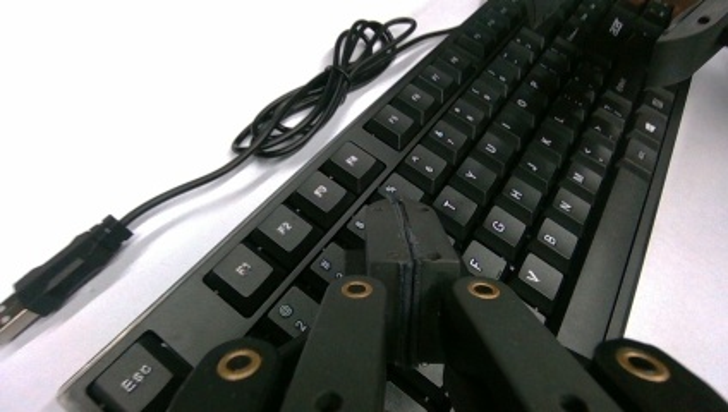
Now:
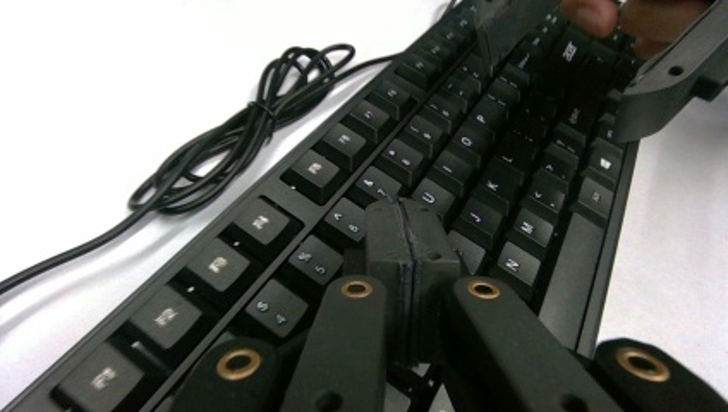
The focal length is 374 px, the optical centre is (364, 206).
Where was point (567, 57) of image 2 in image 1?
[613, 32]
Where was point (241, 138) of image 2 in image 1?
[322, 96]
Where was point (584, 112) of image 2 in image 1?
[630, 81]
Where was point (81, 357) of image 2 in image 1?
[222, 255]
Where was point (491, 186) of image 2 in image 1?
[546, 141]
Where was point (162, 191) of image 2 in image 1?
[260, 139]
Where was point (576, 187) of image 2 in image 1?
[622, 147]
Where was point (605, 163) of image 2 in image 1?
[650, 127]
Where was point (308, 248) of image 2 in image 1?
[392, 183]
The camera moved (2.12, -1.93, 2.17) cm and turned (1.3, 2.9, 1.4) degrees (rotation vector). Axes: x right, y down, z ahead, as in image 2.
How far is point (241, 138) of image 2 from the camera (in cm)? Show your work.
In image 1: (322, 96)
Lens distortion: small
Without the rotation = (322, 96) rotated by (-1.3, -2.9, -1.4) degrees = (300, 106)
Shift in x = 300 - 241 = 59 px
Pixels from centre = 300 - 364 = -64 px
Depth = (focal length × move right - pixels from centre × move ahead) / shift = (374 × 2.12 - (-64) × 2.17) / 59 = (792.88 - (-138.88)) / 59 = 931.76 / 59 = 15.8 cm
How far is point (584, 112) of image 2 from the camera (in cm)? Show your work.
In image 1: (630, 81)
Lens distortion: small
Without the rotation = (630, 81) rotated by (-1.3, -2.9, -1.4) degrees = (598, 88)
Shift in y = 88 - 112 = -24 px
Pixels from centre = 88 - 206 = -118 px
Depth = (focal length × move down - pixels from centre × move ahead) / shift = (374 × (-1.93) - (-118) × 2.17) / (-24) = (-721.82 - (-256.06)) / (-24) = -465.76 / (-24) = 19.4 cm
